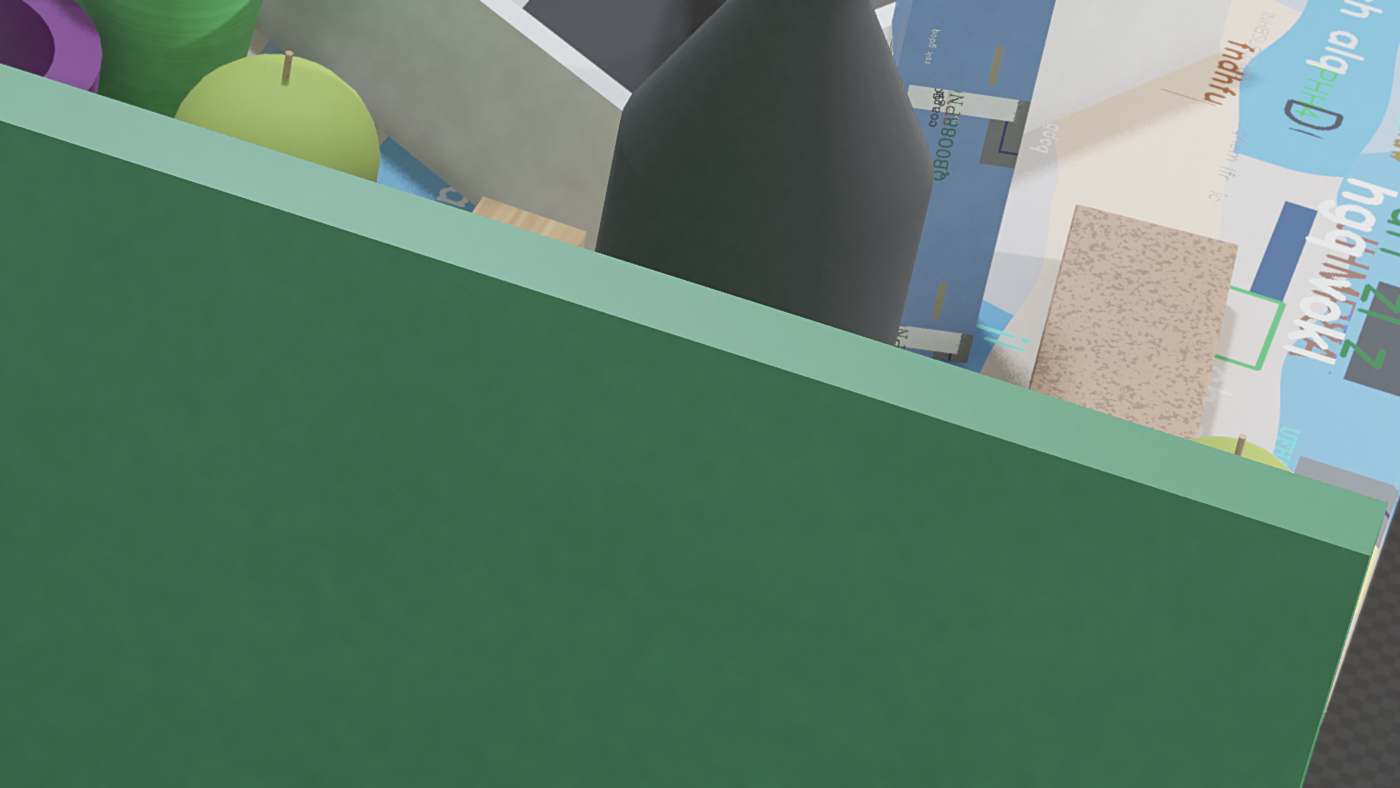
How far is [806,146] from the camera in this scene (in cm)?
159.7

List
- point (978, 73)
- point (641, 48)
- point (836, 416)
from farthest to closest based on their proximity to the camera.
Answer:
point (641, 48), point (978, 73), point (836, 416)

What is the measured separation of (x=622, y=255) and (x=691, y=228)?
3.2cm

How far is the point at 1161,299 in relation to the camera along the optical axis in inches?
77.61

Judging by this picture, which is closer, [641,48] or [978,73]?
[978,73]

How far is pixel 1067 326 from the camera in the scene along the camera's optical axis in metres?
1.950

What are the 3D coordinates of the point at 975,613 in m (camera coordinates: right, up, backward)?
(0.060, -0.048, -1.297)

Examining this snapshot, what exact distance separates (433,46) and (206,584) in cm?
64.3

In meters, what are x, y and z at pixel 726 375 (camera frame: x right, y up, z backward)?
(0.006, 0.004, -1.281)

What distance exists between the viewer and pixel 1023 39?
6.191 ft

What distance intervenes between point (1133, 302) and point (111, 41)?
0.350 m

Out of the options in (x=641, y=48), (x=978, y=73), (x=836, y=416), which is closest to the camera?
(x=836, y=416)

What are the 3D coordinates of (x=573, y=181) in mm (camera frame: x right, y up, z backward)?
(-41, 70, -1947)

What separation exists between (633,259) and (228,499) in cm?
30.5

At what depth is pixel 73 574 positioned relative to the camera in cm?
136.7

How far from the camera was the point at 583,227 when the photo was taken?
76.80 inches

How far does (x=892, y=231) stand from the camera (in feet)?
5.298

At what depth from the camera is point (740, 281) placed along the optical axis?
5.280 ft

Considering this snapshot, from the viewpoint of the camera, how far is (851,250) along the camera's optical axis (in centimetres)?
160.8

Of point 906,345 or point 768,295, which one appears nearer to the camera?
point 768,295

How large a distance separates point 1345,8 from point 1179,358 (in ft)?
0.908

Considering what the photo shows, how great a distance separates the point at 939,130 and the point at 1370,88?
0.931 ft

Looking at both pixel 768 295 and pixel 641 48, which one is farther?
pixel 641 48
